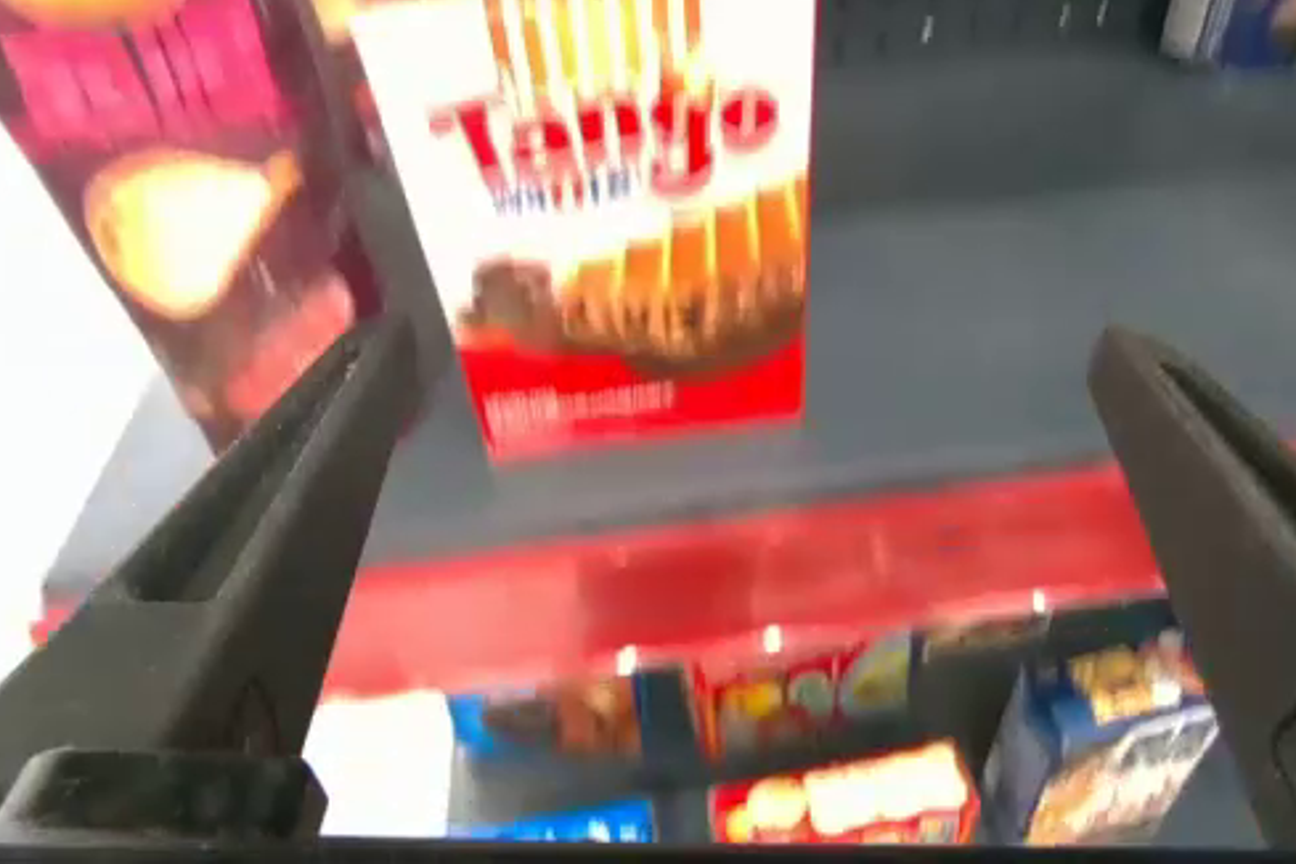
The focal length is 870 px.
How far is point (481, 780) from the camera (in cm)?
57.6
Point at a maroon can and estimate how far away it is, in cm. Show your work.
Pixel: (128, 149)
Edges: (48, 186), (301, 21)
Size in the image = √((301 − 48)² + (186 − 21)²) = 302 px
Physical size ≈ 6.8 cm
Distance = focal length × physical size ÷ size in the image = 870 × 6.8 ÷ 302 = 19.6 cm
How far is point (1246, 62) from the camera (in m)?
0.426
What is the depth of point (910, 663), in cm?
61.1
